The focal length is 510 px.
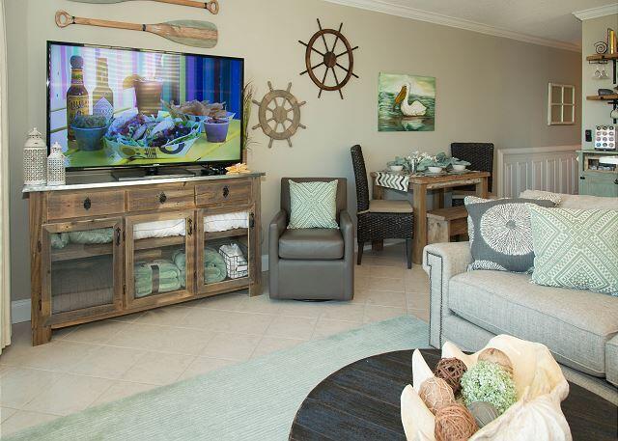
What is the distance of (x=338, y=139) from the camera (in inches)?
197

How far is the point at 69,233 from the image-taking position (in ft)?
9.99

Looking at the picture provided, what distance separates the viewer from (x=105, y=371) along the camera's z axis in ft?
8.70

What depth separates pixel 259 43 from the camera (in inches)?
171

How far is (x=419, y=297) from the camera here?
152 inches

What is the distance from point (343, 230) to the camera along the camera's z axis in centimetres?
369

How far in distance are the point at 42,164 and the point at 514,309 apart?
2.71 metres

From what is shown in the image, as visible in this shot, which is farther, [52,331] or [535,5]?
[535,5]

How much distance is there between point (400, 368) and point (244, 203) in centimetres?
231

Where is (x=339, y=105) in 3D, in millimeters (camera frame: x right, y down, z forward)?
(299, -1130, 4965)

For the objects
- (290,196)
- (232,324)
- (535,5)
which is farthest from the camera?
(535,5)

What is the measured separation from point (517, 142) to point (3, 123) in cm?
603

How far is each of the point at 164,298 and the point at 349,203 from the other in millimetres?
2318

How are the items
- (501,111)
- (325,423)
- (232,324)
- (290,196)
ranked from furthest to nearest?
1. (501,111)
2. (290,196)
3. (232,324)
4. (325,423)

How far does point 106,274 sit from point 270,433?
1.68 m

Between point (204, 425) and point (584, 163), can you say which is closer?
point (204, 425)

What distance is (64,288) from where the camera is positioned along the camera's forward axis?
304 centimetres

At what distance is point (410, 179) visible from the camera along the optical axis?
15.5 feet

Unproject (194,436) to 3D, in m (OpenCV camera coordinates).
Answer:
(-0.46, 0.88, 2.05)

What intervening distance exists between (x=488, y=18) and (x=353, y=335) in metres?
4.35

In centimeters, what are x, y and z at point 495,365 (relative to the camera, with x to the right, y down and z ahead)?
(48, 38, 131)

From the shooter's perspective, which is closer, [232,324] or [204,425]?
[204,425]

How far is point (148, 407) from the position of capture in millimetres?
2273
